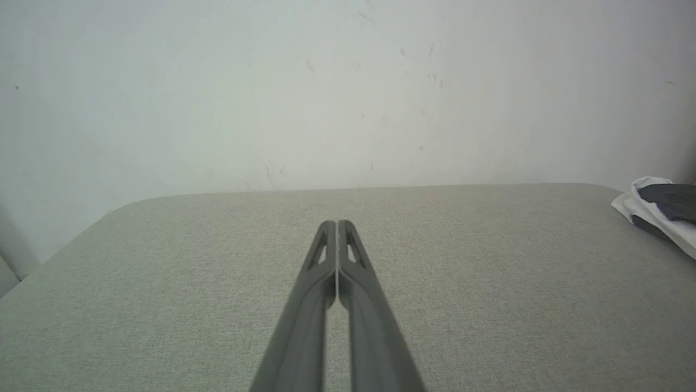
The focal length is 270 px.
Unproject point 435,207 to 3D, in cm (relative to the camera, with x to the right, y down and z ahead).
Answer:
(14.4, 3.0, 42.8)

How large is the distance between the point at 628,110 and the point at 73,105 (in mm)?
1356

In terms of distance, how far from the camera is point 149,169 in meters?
0.632

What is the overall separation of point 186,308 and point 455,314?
0.859 feet

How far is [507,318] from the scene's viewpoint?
24.9 cm

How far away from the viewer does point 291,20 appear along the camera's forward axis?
1.731 ft

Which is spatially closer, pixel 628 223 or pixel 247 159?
pixel 628 223

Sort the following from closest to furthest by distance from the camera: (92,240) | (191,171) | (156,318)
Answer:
(156,318) < (92,240) < (191,171)

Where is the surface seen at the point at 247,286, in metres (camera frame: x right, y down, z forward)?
(-0.103, 0.104, 0.283)

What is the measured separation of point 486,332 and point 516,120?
1.979 feet

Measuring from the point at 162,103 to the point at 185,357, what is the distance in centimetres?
54.5

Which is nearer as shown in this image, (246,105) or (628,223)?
(628,223)

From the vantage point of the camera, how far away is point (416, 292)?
10.72 inches

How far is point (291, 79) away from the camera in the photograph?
0.577 metres

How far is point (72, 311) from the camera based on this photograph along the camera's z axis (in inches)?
10.27

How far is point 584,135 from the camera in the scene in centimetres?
70.0

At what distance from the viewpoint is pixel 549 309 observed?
0.839ft

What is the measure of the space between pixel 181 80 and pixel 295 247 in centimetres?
46.4

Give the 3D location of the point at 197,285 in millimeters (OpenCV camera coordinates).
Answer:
(-160, 104, 288)

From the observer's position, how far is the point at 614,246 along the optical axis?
13.27 inches

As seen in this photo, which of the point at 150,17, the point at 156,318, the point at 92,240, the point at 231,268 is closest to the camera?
the point at 156,318

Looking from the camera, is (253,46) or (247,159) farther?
(247,159)

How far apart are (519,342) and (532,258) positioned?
0.123m
